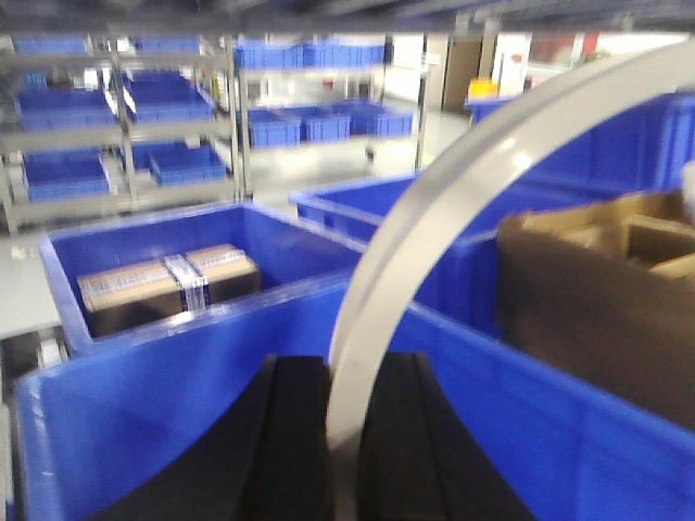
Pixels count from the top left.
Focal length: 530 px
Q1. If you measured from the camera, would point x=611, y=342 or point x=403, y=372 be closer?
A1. point x=403, y=372

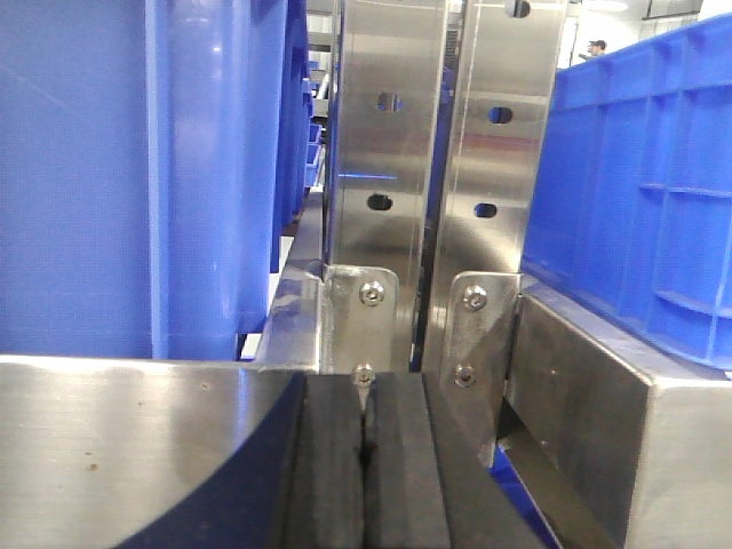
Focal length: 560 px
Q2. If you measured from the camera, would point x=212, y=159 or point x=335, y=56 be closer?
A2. point x=212, y=159

